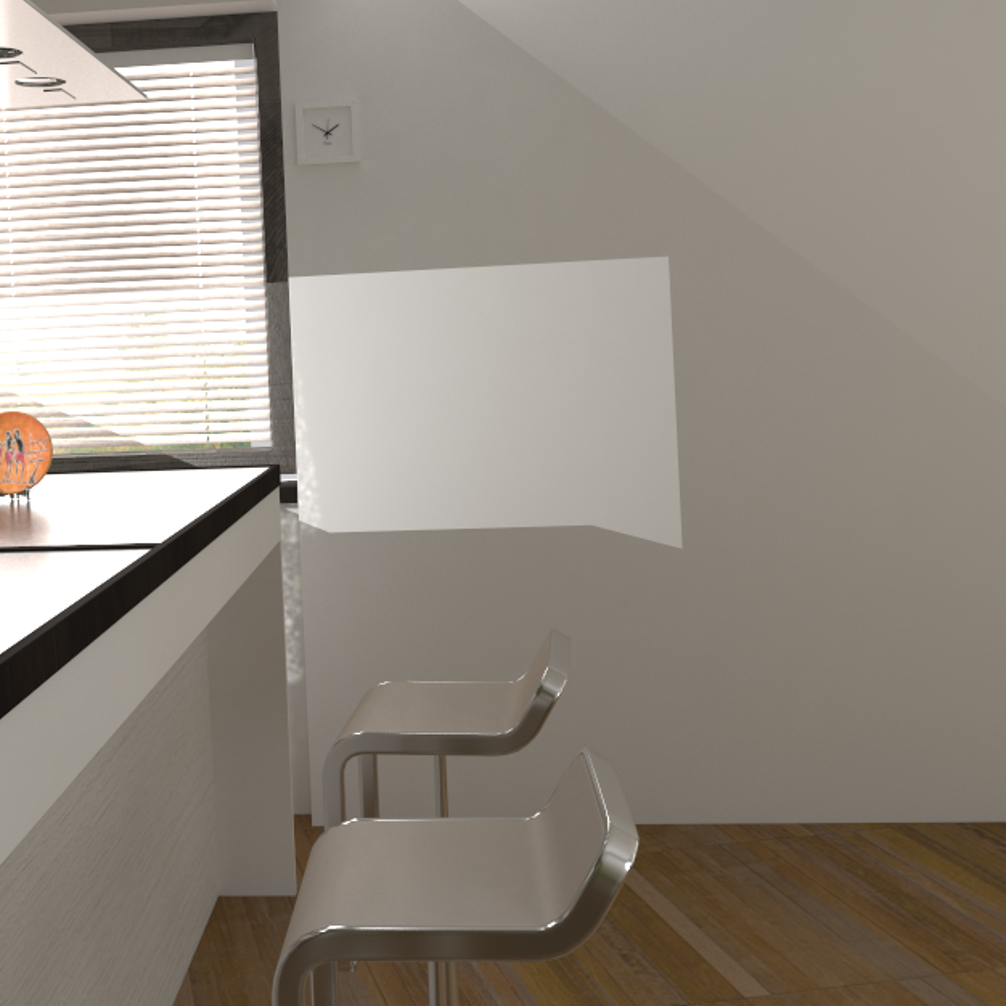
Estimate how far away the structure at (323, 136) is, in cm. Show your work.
Opposite edges: (296, 132), (358, 132)
Actual size ~ 18.1 cm
Size in pixels = 358 - 296 = 62 px
Focal length ~ 1430 px
Depth = focal length * actual size / size in pixels = 1430 * 18.1 / 62 = 417.5 cm
